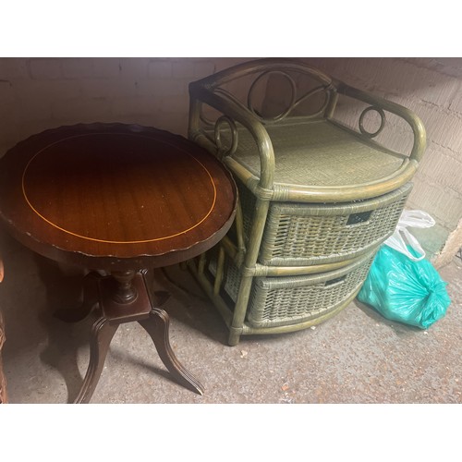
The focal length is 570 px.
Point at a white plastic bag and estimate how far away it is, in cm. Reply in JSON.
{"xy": [407, 236], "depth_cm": 176.0}
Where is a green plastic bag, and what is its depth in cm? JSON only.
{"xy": [405, 289], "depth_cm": 170.3}
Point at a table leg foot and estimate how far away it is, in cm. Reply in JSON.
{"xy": [165, 349], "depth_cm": 142.7}
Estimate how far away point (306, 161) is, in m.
1.440
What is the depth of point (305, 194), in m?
1.293
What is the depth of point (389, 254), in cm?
174.7
